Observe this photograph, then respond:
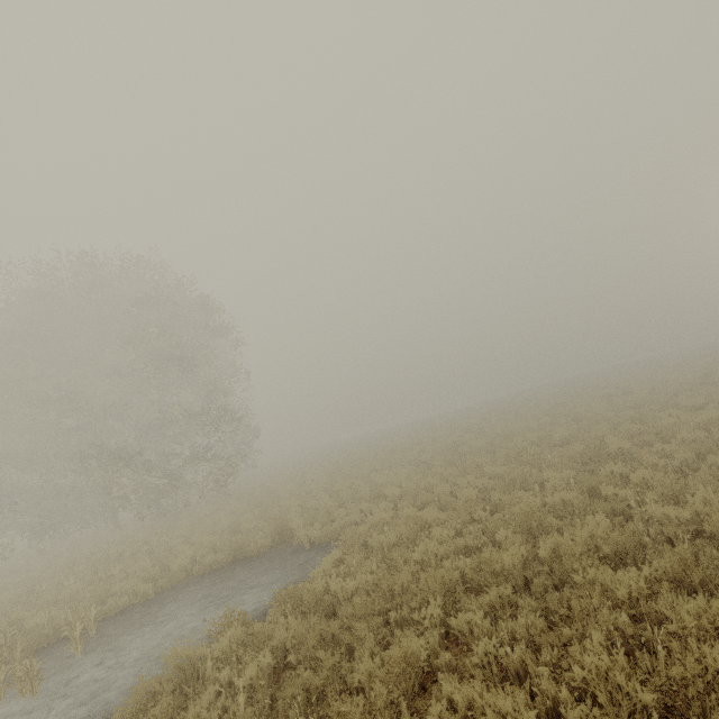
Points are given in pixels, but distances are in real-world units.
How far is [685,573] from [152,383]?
2325cm

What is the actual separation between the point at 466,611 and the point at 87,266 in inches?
1010

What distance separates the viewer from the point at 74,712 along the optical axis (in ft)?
19.6

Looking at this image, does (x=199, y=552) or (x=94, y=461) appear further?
(x=94, y=461)

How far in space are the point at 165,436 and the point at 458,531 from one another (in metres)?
19.6

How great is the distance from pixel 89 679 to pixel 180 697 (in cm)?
350

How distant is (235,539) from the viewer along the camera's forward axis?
466 inches

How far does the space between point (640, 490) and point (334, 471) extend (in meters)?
16.2

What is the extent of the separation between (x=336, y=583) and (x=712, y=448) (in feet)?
29.6

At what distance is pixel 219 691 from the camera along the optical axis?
17.1ft

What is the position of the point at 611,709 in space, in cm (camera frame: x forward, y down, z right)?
(298, 290, 209)

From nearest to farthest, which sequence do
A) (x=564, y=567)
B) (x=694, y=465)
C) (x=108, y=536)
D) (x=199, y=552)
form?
(x=564, y=567) → (x=694, y=465) → (x=199, y=552) → (x=108, y=536)

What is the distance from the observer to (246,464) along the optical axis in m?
31.4

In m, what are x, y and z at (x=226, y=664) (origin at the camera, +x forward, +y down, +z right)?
(5.68, 4.82, -2.10)

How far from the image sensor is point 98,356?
2120 cm

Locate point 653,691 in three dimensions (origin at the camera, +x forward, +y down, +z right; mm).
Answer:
(3232, 2985, 2641)

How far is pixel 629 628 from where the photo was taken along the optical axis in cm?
409

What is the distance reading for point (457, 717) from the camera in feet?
11.4

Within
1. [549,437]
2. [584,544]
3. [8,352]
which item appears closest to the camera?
[584,544]

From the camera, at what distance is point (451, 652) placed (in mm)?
4879

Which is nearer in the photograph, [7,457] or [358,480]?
[358,480]

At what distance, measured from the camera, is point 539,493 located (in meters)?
9.21
